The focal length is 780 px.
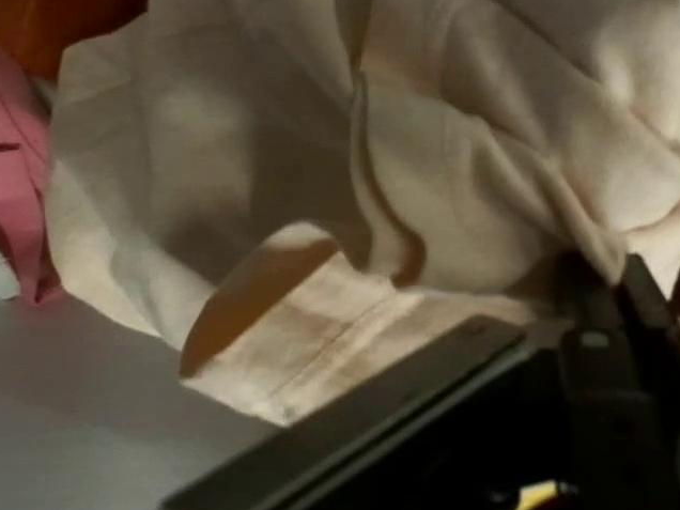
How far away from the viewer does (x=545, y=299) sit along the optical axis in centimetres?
16.1

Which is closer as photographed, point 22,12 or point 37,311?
point 22,12

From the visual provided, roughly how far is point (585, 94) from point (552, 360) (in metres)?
0.055

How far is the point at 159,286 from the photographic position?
7.98 inches

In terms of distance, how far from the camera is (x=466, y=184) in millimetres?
158

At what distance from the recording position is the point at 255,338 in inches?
6.42

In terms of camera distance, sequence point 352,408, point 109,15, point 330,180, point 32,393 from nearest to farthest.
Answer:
point 352,408, point 330,180, point 109,15, point 32,393

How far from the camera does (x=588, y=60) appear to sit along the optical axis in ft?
0.491

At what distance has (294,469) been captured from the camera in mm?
99

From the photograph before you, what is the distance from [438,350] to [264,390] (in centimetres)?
5.6

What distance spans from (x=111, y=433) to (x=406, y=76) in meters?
0.193

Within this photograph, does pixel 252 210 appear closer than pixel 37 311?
Yes

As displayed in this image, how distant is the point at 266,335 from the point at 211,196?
0.050 meters

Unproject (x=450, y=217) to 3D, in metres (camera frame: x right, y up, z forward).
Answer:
(0.023, 0.008, 0.161)

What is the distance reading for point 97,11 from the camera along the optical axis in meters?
0.249

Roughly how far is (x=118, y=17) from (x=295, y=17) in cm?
8.3

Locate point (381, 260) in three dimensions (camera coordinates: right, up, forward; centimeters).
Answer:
(0.9, -0.1, 16.7)

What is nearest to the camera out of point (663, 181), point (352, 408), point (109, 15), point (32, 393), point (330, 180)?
point (352, 408)

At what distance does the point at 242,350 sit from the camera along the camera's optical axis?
164mm

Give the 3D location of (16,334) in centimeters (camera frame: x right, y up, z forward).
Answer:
(-12.3, -3.0, 33.3)

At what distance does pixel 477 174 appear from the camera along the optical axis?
157 millimetres

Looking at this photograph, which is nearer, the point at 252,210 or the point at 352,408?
the point at 352,408

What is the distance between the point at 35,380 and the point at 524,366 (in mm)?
242
